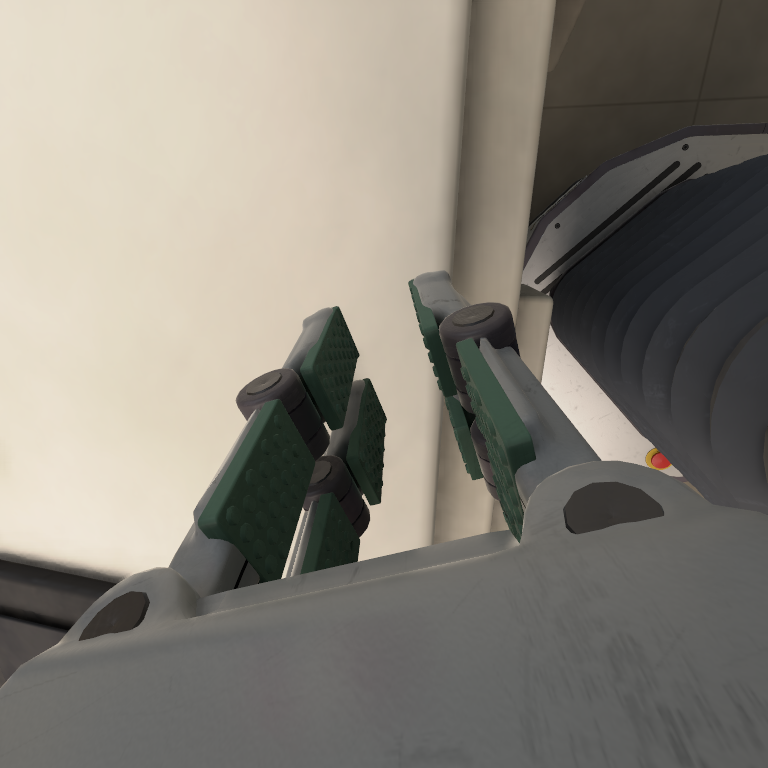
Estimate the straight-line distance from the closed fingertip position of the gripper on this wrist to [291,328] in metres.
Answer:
0.168

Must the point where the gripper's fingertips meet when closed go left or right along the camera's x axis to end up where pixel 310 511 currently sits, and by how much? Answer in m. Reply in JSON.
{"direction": "left", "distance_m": 0.023}

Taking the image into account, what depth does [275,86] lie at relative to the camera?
232 mm

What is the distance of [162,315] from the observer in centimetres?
29.5

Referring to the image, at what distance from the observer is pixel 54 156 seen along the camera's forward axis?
274 millimetres

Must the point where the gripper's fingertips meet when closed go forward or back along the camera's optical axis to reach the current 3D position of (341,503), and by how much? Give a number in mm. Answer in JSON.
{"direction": "back", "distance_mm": 24}

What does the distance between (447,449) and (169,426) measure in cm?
23.4

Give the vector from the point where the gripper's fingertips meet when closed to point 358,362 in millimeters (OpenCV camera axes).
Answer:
(-22, -13, 145)

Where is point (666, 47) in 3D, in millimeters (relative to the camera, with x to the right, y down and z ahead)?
(537, -640, 745)

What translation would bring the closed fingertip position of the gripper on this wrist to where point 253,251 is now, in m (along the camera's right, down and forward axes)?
(-0.093, -0.088, 0.136)

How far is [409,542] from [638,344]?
9.97 inches

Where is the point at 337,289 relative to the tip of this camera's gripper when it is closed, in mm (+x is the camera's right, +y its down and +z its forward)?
(-35, -61, 132)

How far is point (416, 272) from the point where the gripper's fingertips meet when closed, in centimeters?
13.8

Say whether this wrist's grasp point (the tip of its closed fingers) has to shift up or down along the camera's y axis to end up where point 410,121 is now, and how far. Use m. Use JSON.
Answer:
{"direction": "up", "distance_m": 0.148}

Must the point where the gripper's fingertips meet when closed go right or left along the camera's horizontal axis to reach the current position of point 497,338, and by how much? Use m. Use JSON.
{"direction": "right", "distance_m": 0.019}

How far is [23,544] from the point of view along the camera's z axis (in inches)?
16.24

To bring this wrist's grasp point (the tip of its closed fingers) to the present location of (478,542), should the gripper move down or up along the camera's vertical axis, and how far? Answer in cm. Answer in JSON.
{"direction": "down", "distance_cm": 1.9}

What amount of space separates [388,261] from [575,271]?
0.496 metres

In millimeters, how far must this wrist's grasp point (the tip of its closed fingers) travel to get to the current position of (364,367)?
147

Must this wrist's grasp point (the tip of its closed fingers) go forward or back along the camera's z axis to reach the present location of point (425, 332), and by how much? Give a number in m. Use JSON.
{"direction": "back", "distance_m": 0.038}
